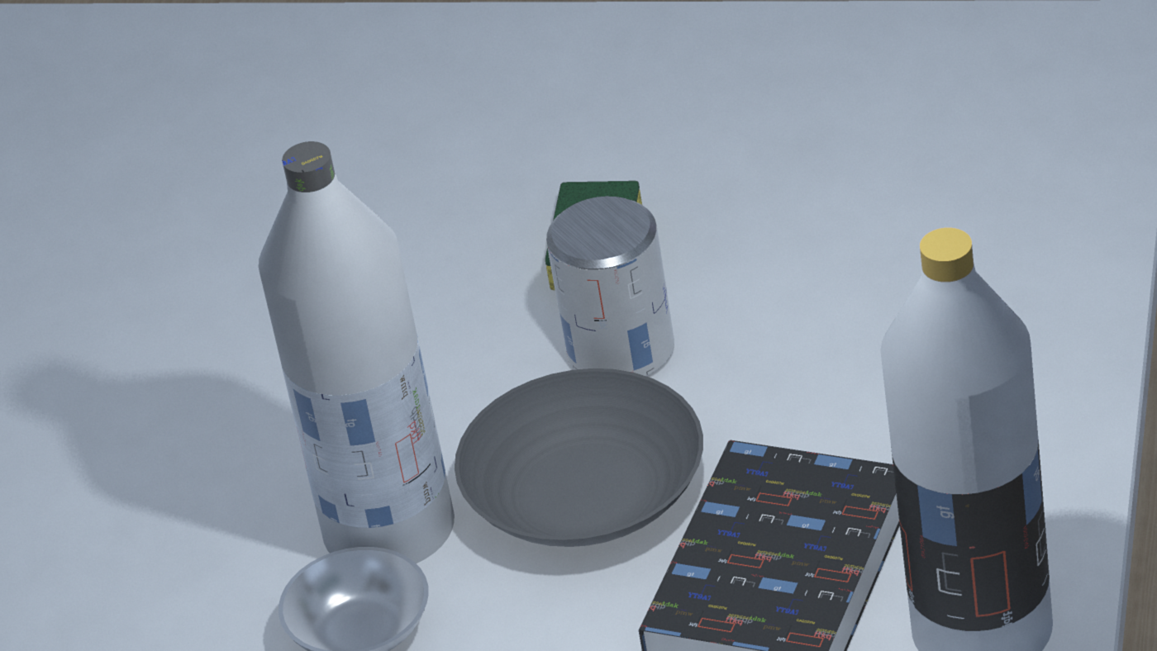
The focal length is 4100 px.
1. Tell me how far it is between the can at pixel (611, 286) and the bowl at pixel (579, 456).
0.11 m.
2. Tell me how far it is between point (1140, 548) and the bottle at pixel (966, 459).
1.20 m.
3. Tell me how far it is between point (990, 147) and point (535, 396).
0.41 m.
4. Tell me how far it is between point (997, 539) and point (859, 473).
0.20 m.
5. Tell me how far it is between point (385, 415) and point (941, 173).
0.52 m.
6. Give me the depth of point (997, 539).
2.45 m.
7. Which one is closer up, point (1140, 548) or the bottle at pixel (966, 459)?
The bottle at pixel (966, 459).
